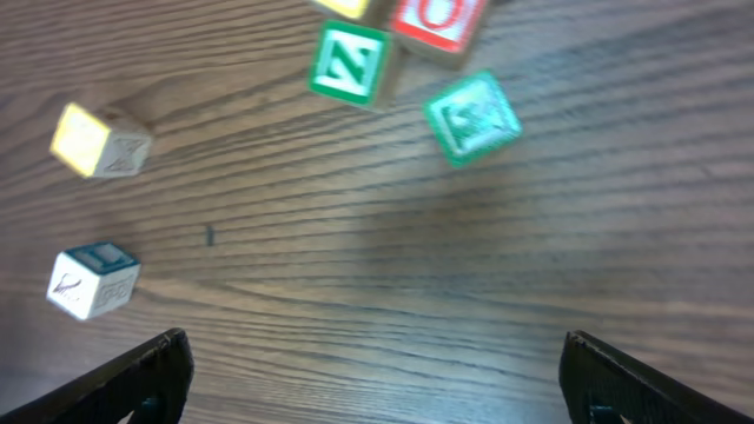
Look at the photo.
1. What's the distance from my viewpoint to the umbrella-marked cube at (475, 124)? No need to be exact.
about 0.14 metres
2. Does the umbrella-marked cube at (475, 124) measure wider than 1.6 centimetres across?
yes
